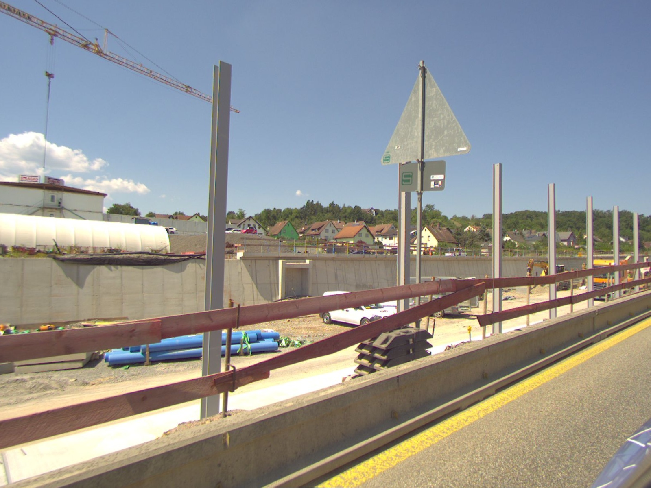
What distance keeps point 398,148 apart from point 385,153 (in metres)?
0.20

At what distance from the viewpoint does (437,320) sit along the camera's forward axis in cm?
2457

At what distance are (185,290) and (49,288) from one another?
26.0ft

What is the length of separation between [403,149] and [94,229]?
5676cm

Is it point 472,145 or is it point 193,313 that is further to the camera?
point 193,313

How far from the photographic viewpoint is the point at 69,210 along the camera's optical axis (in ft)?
215

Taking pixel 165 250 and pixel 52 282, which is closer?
pixel 52 282

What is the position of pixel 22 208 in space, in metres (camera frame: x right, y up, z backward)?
(-47.22, 5.38, -61.80)

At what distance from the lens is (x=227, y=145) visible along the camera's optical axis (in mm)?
6528

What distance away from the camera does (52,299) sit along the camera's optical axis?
882 inches

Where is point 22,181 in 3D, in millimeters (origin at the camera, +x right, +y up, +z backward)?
(-49349, 9840, -64519)

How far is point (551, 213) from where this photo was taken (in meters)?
16.7

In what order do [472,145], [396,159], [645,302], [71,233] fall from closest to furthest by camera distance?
1. [472,145]
2. [396,159]
3. [645,302]
4. [71,233]

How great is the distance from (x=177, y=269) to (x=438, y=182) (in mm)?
25799

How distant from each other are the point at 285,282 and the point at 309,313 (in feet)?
10.4

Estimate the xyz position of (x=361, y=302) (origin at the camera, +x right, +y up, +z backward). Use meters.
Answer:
(1.91, -3.05, -22.03)

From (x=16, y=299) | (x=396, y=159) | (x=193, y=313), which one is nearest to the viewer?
(x=396, y=159)

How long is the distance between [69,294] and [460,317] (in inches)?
924

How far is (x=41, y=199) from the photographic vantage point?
63189 millimetres

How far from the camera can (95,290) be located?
23957mm

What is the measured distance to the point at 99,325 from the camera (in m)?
22.9

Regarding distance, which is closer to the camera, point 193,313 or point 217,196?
point 217,196

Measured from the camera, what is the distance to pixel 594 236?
65.4 feet
